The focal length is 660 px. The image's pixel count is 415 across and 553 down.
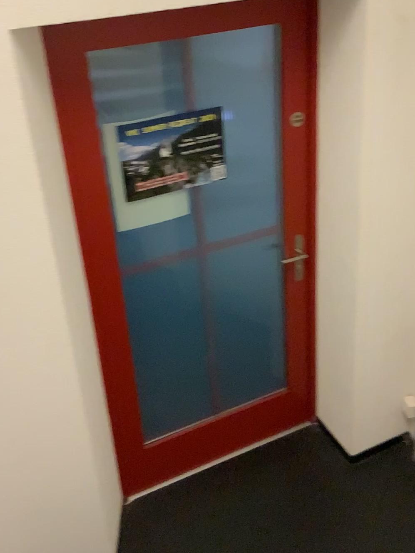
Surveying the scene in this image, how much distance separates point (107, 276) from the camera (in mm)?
2575

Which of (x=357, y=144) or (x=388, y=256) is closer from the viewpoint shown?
(x=357, y=144)

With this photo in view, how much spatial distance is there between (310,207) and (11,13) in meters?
1.49

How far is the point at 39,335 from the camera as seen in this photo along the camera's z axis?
217cm

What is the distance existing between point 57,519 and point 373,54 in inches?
80.0

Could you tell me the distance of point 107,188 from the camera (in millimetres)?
2407

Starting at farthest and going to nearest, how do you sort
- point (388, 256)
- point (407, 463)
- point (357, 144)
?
point (407, 463), point (388, 256), point (357, 144)

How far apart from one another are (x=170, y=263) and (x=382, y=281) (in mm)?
891

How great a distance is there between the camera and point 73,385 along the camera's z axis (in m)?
2.33

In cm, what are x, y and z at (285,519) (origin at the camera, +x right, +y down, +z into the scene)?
(33, 103, 290)

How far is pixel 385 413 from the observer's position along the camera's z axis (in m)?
3.09

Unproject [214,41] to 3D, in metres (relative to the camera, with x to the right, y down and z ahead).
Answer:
(0.02, -0.85, 2.33)

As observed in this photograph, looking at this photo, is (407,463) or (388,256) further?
(407,463)

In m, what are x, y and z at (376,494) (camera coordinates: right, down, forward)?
(0.74, 0.95, 2.97)

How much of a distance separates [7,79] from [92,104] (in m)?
0.48

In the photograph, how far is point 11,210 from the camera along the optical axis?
1.93 m

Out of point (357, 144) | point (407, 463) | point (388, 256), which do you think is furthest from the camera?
point (407, 463)

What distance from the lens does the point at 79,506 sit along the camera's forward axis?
256cm

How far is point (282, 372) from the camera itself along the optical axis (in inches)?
127

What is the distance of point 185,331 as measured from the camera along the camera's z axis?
11.9 ft

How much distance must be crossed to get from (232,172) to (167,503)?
1490mm

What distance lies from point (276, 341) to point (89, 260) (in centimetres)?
111
